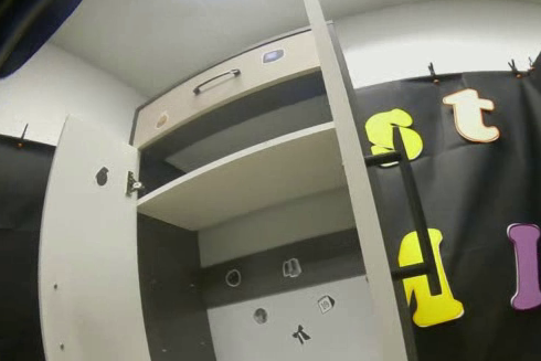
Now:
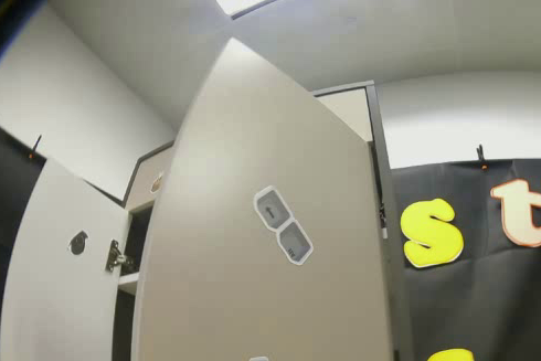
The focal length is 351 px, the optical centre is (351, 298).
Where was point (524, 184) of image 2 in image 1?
[474, 92]
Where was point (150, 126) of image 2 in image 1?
[112, 88]
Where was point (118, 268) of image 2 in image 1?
[135, 193]
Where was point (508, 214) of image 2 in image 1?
[460, 117]
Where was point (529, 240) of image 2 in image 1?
[481, 137]
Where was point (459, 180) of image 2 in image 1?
[414, 92]
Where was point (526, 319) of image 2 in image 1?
[486, 203]
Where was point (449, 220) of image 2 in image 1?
[408, 125]
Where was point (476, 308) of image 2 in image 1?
[439, 195]
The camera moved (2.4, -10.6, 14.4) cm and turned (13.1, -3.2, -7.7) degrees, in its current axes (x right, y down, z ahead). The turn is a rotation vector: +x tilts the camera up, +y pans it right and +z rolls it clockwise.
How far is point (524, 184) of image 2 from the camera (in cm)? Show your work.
In image 1: (474, 92)
Lens distortion: too large to triangulate
Estimated depth: about 103.6 cm
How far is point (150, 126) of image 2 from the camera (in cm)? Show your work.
In image 1: (112, 88)
Lens distortion: too large to triangulate
Estimated depth: about 167.7 cm
